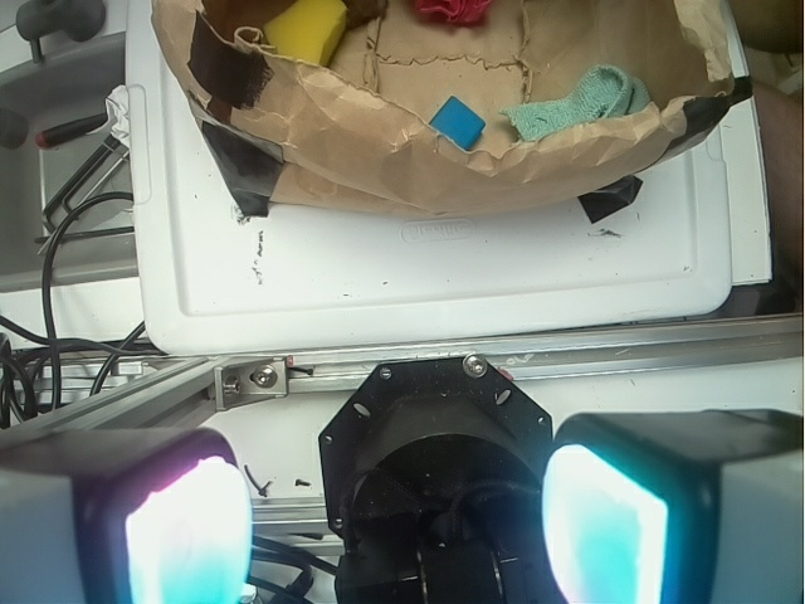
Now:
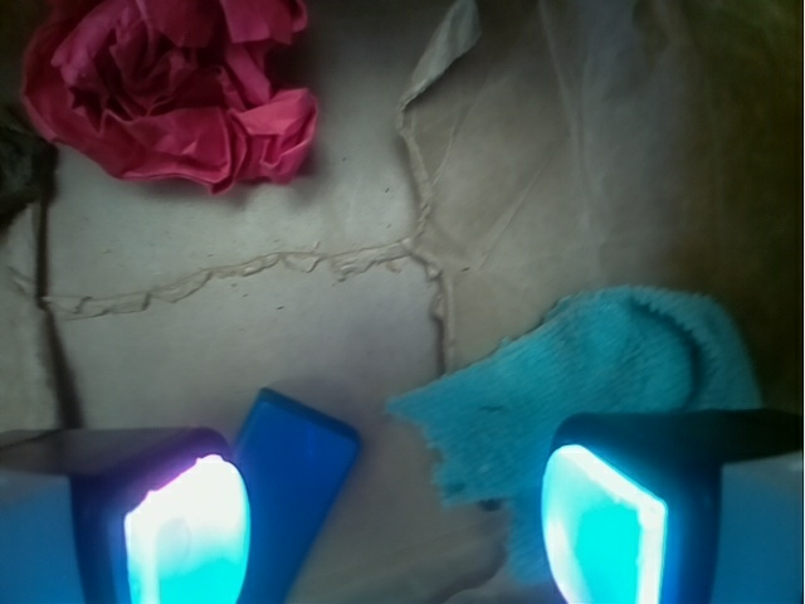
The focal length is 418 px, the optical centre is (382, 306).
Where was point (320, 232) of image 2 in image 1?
[481, 48]
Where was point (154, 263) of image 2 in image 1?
[416, 49]
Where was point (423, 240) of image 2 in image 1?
[523, 53]
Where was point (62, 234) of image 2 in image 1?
[385, 32]
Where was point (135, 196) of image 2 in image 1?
[414, 23]
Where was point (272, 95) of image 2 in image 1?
out of view
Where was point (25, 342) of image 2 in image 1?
[366, 65]
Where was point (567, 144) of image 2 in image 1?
[592, 29]
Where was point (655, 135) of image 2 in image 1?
[628, 25]
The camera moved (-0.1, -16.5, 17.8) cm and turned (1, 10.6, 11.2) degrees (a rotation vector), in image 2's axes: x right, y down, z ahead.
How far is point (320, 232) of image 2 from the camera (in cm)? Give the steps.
In image 1: (481, 48)
Lens distortion: too large to triangulate
Depth ≈ 12.1 cm
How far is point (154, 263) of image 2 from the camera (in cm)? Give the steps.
In image 1: (416, 49)
Lens distortion: too large to triangulate
Depth ≈ 11.3 cm
